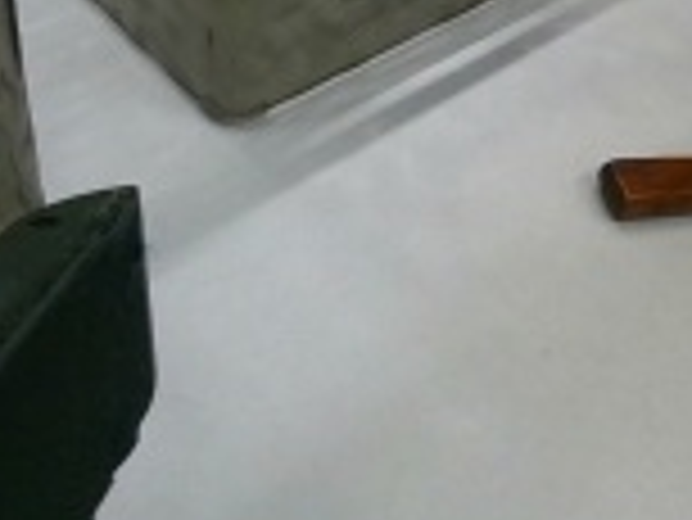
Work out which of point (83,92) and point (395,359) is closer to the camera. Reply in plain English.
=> point (395,359)
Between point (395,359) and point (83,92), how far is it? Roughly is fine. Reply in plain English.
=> My estimate is 11 cm.
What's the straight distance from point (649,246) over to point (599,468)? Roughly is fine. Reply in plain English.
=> Looks like 7 cm.
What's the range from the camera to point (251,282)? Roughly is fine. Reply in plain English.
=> 24 cm from the camera.
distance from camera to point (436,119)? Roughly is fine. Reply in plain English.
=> Its depth is about 28 cm.
